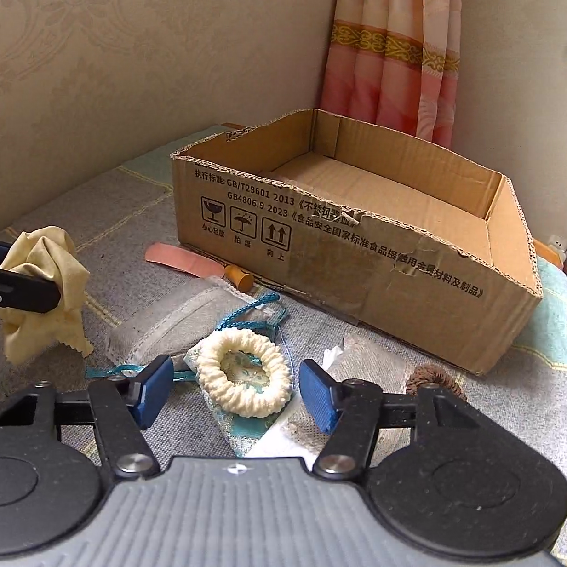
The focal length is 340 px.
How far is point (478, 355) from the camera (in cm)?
16.9
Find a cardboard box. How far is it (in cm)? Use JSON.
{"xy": [392, 231], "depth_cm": 16.5}
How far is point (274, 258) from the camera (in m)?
0.225
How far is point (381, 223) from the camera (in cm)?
16.6
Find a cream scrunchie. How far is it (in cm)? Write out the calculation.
Position in the image: (239, 399)
Edges: (197, 372), (289, 372)
Apparent size = 289 - 197 = 92 px
True size ≈ 4.2 cm
Distance from the camera = focal length × true size / apparent size = 340 × 4.2 / 92 = 15.5 cm
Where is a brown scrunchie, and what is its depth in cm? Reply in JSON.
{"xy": [428, 372], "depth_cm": 15.6}
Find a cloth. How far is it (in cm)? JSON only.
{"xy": [395, 40], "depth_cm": 56.7}
